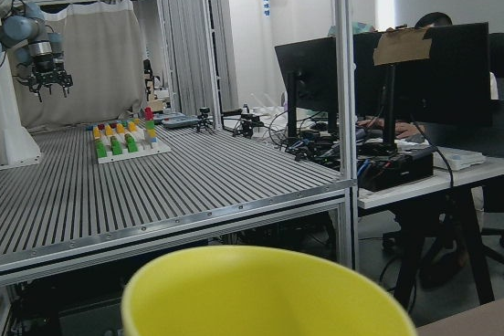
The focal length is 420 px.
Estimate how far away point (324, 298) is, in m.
0.15
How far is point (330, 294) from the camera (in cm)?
14.6
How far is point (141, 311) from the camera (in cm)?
13.2
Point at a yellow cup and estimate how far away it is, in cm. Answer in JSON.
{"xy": [215, 314], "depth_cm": 15.9}
